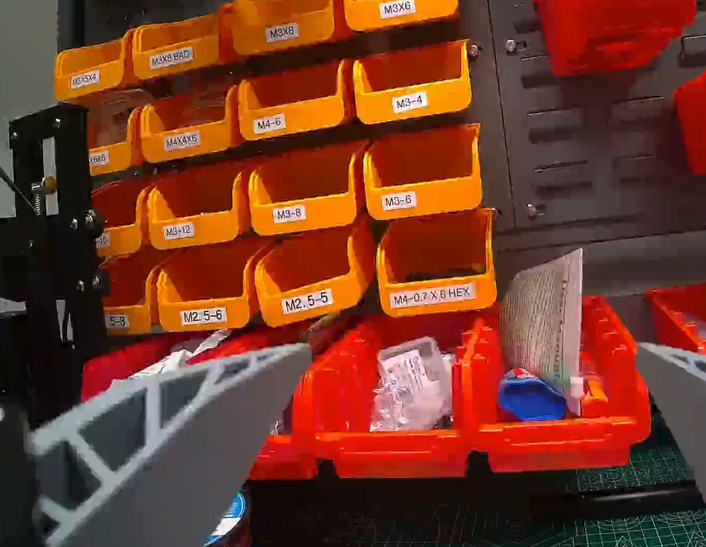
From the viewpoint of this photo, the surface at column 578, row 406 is 28.2 centimeters away.
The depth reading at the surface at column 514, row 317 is 38.1 centimeters.
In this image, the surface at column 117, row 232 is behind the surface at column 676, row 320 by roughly 18.4 centimeters.
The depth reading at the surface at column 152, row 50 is 44.4 centimeters.
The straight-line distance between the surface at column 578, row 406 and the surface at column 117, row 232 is 41.6 centimeters.
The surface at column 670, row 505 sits 33.1 centimeters from the camera.
